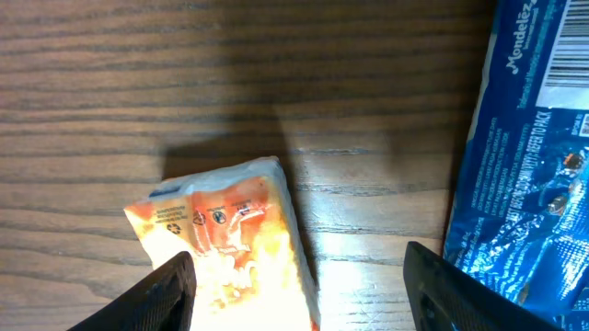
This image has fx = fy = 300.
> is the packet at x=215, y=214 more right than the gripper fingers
no
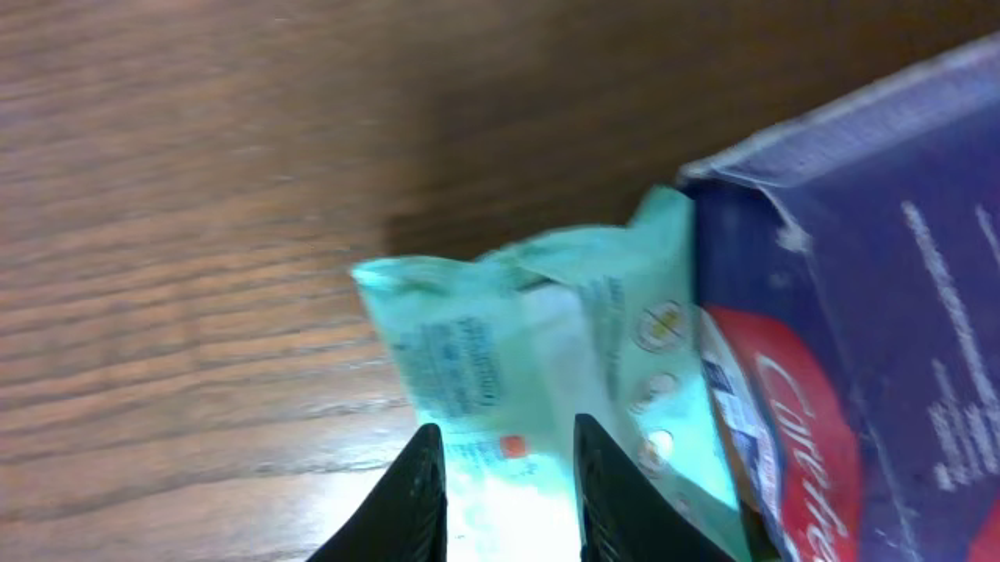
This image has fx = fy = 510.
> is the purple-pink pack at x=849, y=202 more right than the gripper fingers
yes
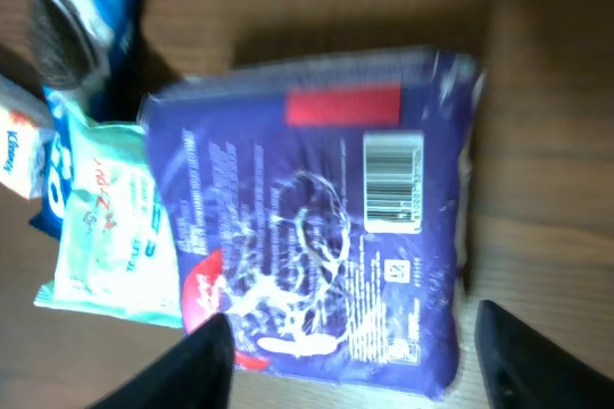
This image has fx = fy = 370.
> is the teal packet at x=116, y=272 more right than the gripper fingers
no
